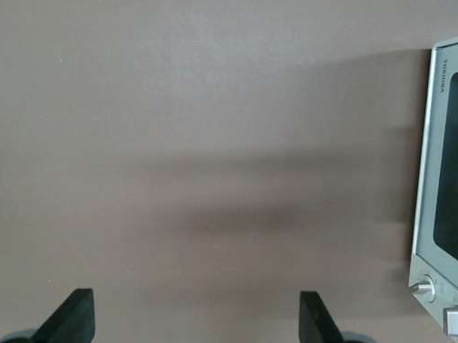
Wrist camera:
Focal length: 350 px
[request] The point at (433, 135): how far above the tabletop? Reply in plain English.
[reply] Its height is 44 mm.
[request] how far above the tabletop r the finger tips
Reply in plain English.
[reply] The drop is 383 mm.
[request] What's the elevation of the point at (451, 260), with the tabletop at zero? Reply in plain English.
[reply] It's 115 mm up.
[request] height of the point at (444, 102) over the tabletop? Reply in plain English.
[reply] Its height is 62 mm.
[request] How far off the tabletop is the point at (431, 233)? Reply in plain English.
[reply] It's 64 mm up.
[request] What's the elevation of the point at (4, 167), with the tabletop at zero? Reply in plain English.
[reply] It's 0 mm up.
